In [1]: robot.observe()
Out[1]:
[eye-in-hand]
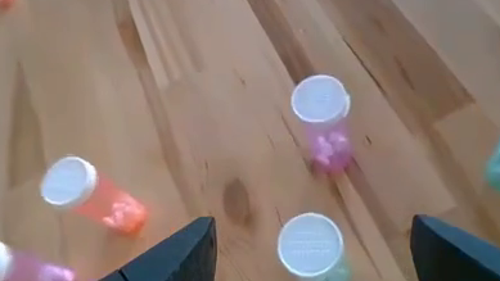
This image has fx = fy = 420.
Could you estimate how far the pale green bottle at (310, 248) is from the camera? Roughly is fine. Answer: 163 mm
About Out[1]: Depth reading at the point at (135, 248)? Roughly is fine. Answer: 252 mm
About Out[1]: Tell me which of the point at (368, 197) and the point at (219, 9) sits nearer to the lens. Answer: The point at (368, 197)
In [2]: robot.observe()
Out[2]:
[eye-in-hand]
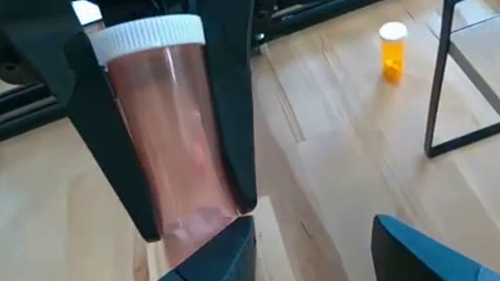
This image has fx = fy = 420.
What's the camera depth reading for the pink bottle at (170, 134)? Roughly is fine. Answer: 106 mm
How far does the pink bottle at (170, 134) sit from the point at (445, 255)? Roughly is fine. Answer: 69 mm
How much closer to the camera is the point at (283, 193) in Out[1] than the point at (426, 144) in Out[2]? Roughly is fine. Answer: 142 mm
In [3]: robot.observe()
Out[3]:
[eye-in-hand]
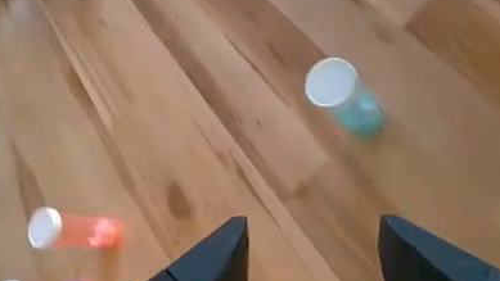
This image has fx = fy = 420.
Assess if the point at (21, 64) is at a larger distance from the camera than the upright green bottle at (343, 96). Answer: Yes
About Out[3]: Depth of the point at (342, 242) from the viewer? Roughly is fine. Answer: 247 mm
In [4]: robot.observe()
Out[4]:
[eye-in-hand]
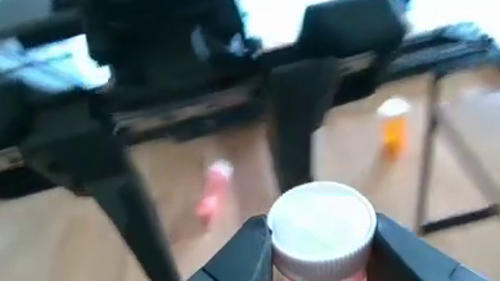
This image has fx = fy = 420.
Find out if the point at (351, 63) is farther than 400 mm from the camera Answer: No
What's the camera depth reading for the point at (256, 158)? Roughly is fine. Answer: 510 mm
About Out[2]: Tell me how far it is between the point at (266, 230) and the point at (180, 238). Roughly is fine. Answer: 294 mm
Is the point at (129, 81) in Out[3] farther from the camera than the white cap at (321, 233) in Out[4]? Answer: Yes
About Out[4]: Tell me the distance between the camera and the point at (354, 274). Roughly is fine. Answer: 92 mm
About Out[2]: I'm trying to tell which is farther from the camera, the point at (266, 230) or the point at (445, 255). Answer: The point at (266, 230)
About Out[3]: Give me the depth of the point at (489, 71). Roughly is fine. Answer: 229 mm
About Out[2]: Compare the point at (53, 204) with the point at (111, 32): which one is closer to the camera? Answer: The point at (111, 32)
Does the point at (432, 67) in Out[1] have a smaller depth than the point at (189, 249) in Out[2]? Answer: No
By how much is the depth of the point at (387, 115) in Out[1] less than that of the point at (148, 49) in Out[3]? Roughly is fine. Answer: 130 mm
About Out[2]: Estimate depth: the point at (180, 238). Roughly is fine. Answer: 107 mm
